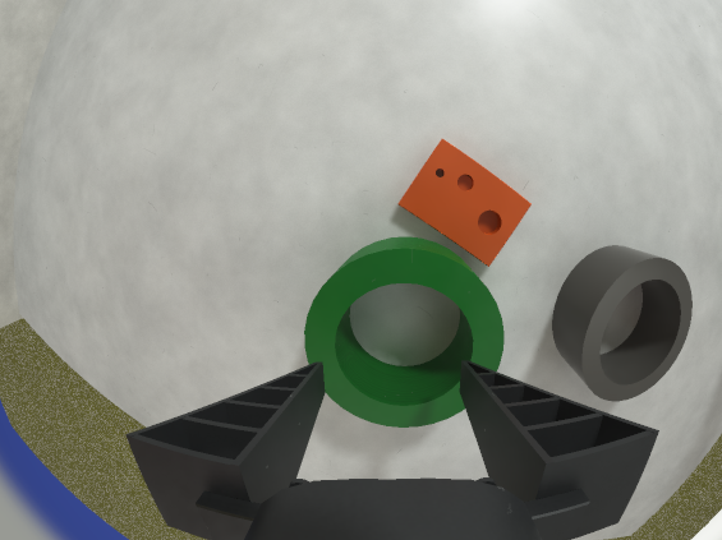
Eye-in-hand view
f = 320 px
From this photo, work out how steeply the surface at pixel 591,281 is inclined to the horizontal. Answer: 90 degrees
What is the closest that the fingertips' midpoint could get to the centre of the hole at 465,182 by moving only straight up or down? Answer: 4 in
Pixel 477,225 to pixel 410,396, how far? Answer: 4 in
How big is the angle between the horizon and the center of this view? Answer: 75 degrees
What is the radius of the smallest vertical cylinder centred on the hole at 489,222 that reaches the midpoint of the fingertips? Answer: 4 in
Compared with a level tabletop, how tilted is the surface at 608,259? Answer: 90 degrees
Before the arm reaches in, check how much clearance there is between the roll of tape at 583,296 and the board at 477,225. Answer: 2 in
